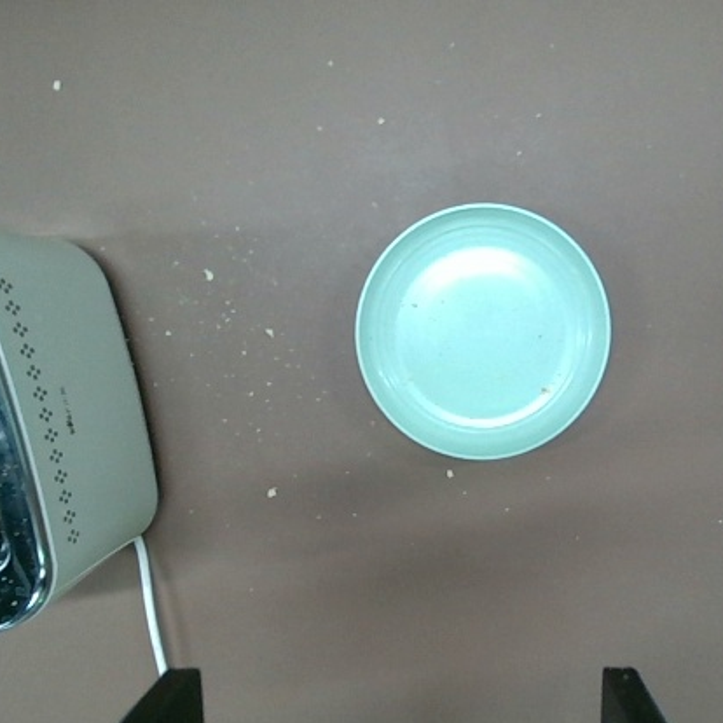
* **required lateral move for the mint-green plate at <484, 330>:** right
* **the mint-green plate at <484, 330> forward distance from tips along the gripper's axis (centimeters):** 38.9
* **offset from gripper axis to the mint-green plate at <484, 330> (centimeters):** right: 3.9, up: 10.5
